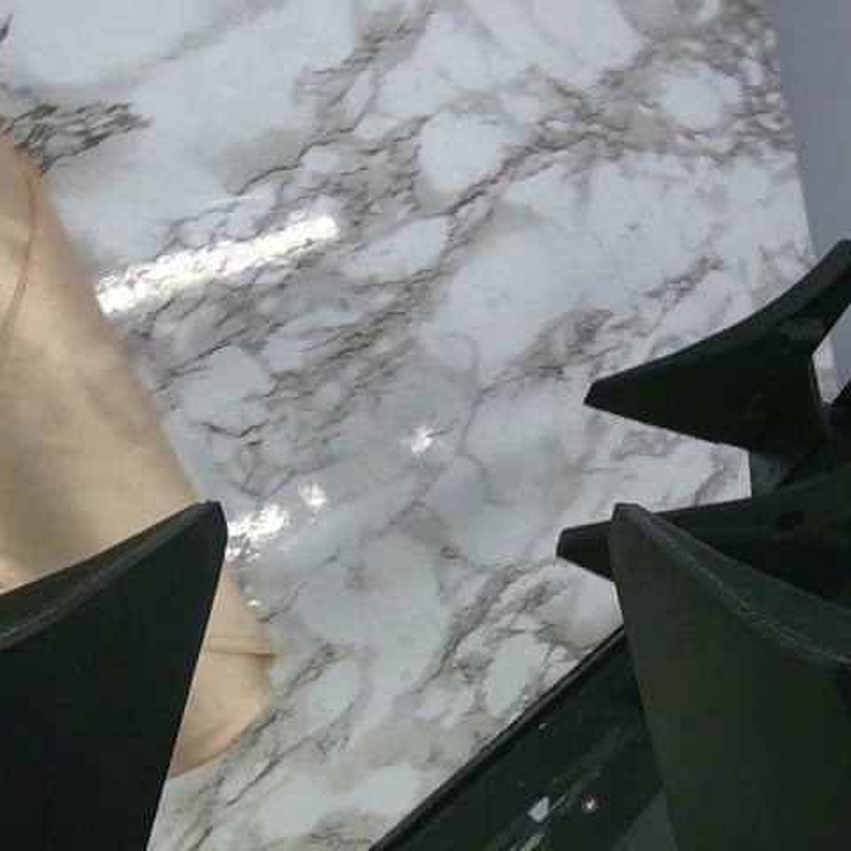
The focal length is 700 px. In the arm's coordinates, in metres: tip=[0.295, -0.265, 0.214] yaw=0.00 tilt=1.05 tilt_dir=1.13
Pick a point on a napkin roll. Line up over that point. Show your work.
Napkin roll: at (78, 470)
Going straight down, the gripper lands at: (182, 490)
Error right in the picture ≈ -0.041 m
Error up in the picture ≈ 0.010 m
Picture right, in the arm's axes = (cos(yaw), sin(yaw)) = (cos(0.00), sin(0.00)) = (1.000, 0.000)
Picture up, in the arm's axes = (-sin(yaw), cos(yaw)) = (0.000, 1.000)
Move = error right × picture right + error up × picture up = -0.041 × (1.000, 0.000) + 0.010 × (0.000, 1.000) = (-0.041, 0.010) m
Target = tip + move = (0.295, -0.265) + (-0.041, 0.010) = (0.254, -0.255) m
Distance to move = √((-0.041)² + 0.010²) = 0.042 m
Lined up before moving (within 0.02 m)? 0.042 ≥ 0.02, so no
